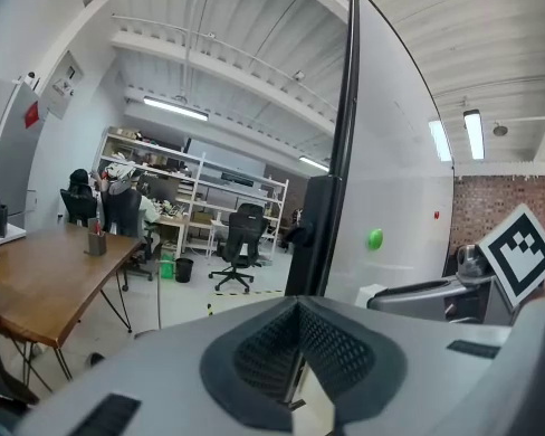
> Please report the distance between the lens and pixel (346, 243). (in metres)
~0.204 metres
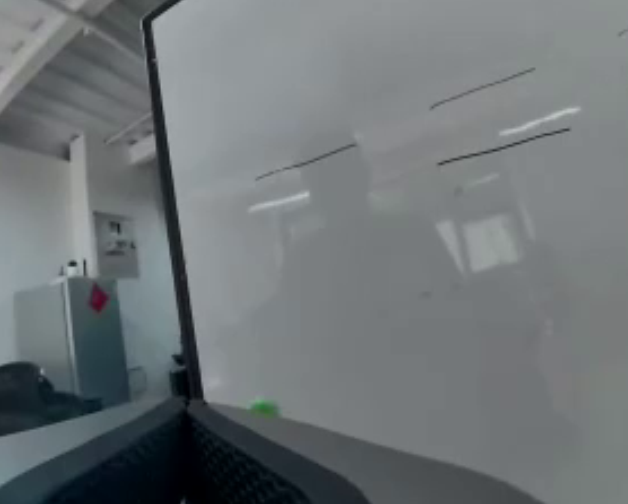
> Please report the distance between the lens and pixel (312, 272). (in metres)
~0.421 metres
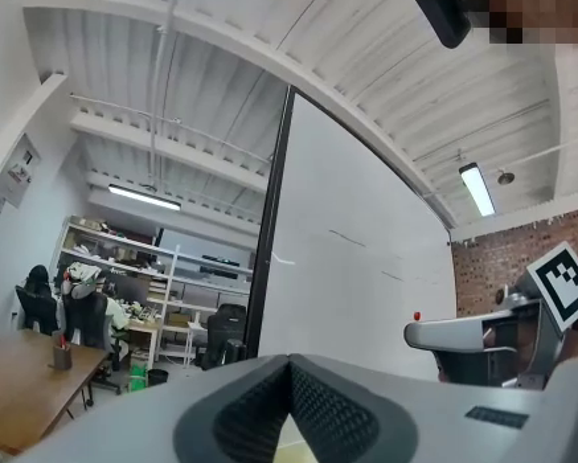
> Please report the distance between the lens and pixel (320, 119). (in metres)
~0.557 metres
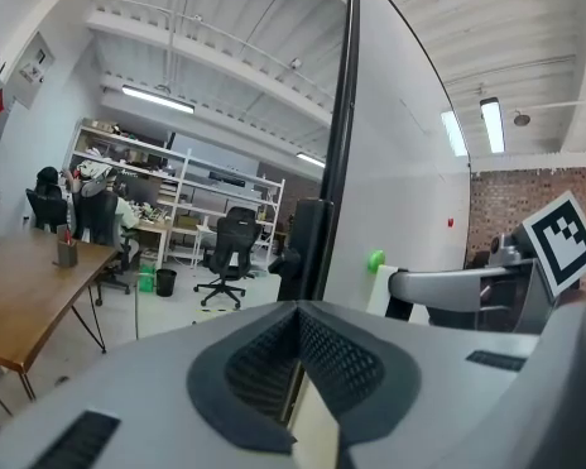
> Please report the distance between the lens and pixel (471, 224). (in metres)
~2.841 metres
